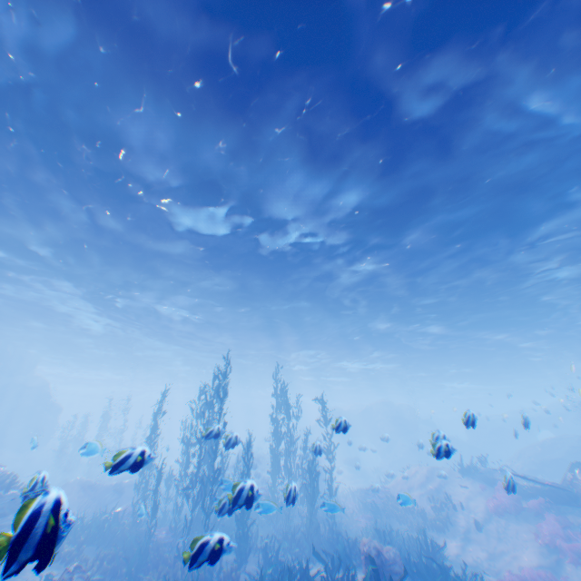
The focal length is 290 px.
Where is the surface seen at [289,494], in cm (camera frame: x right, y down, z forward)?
(-3, 498, 709)

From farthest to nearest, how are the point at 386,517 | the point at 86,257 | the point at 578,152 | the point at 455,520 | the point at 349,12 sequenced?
the point at 386,517 > the point at 455,520 > the point at 86,257 > the point at 578,152 > the point at 349,12

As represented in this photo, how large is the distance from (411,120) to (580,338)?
27180mm

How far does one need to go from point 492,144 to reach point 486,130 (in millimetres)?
620

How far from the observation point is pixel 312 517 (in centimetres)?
1414

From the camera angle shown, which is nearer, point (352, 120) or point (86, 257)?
point (352, 120)

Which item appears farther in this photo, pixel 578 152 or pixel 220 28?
pixel 578 152

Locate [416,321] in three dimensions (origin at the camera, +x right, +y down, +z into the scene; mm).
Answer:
(9218, 2296, 21297)

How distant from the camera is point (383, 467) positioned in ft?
110

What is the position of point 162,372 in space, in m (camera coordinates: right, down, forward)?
(-18.77, 12.00, 42.44)

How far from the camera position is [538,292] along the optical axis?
16.6 meters

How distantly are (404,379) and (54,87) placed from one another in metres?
45.9

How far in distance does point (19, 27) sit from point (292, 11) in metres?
5.85

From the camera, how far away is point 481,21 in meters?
5.92

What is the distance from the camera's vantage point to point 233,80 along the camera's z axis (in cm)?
703

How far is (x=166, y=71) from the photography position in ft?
22.6

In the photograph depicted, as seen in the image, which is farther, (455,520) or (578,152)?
(455,520)

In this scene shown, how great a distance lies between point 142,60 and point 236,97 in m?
2.18

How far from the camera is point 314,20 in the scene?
5977 millimetres

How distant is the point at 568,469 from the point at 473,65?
18.1m

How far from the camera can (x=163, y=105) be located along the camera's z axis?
25.0ft

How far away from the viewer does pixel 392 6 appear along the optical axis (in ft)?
18.9

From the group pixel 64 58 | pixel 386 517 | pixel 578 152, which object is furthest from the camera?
pixel 386 517
